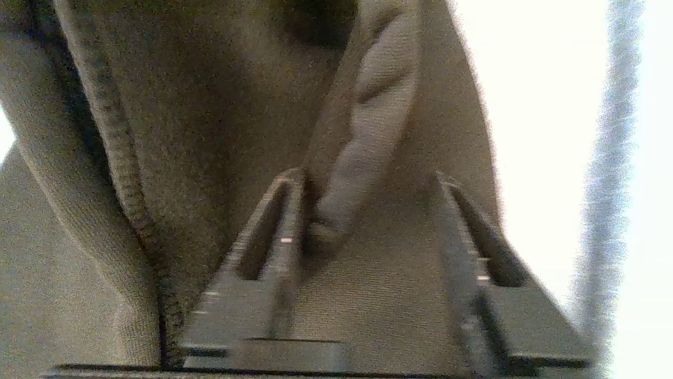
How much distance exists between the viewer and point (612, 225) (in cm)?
12.1
